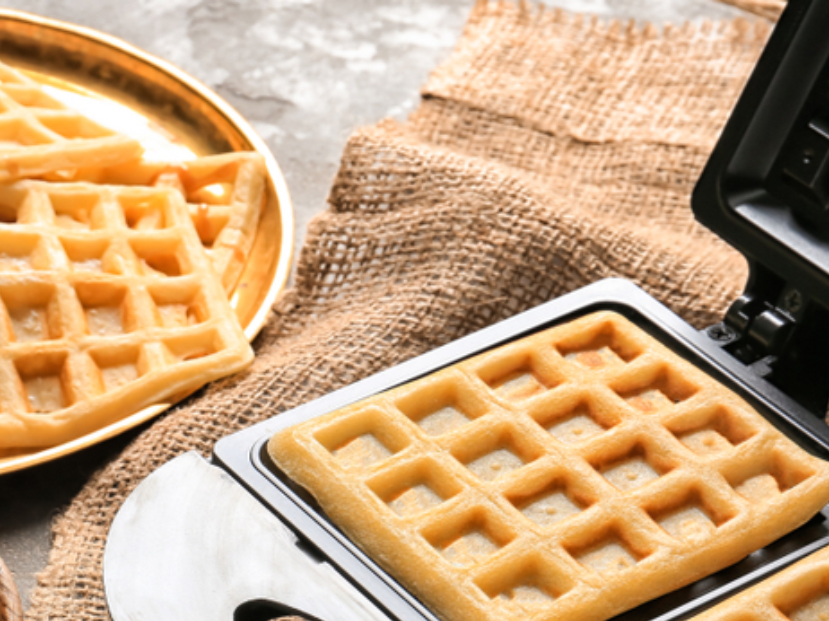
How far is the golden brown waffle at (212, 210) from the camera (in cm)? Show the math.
Edges: (95, 179), (265, 179)
True size ≈ 5.8 cm
Size in the image = 265 - 95 = 170 px
Focal length ≈ 4150 px
Distance from the camera = focal length · true size / size in the image = 4150 · 5.8 / 170 = 141.6 cm
